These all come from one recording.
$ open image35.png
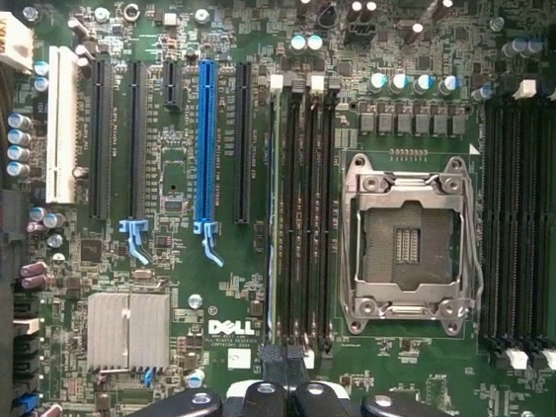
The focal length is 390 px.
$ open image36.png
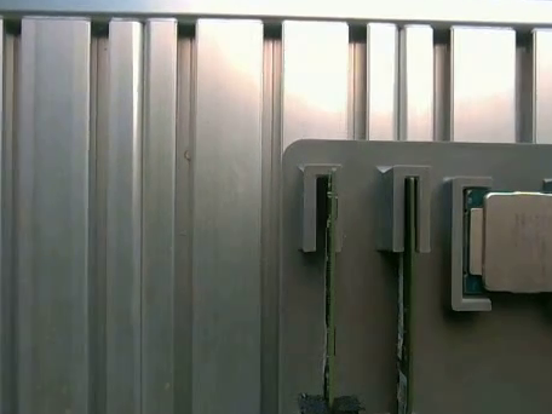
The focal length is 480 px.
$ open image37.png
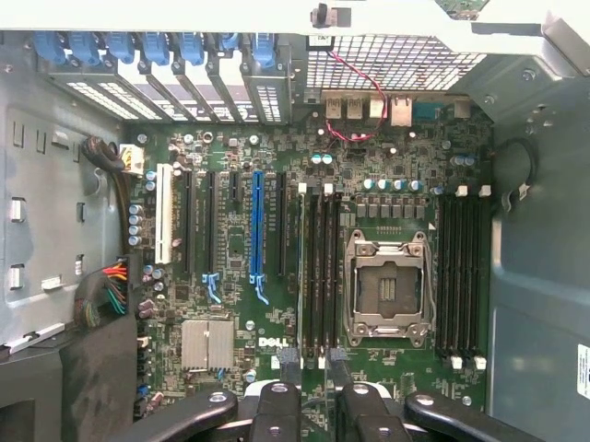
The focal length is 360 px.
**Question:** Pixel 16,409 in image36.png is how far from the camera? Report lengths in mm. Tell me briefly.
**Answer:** Looks like 219 millimetres.

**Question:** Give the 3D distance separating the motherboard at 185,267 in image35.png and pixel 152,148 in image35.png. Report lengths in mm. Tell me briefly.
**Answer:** That's roughly 72 millimetres.

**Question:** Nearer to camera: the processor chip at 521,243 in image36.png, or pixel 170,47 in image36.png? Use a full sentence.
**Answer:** The closer one is the processor chip at 521,243 in image36.png.

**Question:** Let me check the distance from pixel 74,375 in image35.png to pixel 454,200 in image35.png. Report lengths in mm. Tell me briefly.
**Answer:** ~243 millimetres

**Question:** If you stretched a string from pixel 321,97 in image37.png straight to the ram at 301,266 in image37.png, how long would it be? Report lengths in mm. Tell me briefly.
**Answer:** About 143 millimetres apart.

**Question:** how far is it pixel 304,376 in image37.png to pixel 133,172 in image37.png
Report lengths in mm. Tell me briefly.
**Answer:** I'd say 234 millimetres.

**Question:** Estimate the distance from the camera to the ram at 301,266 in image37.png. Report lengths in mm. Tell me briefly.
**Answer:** I'd estimate 307 millimetres.

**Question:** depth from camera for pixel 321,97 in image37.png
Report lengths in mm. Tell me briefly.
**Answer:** Roughly 302 millimetres from the viewpoint.

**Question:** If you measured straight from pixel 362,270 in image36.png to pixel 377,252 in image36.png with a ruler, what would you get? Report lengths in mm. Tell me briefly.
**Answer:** Approximately 10 millimetres.

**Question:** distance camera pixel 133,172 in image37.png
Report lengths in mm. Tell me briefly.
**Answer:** That's 309 millimetres.

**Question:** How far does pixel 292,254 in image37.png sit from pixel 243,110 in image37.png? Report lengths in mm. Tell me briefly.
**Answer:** About 129 millimetres apart.

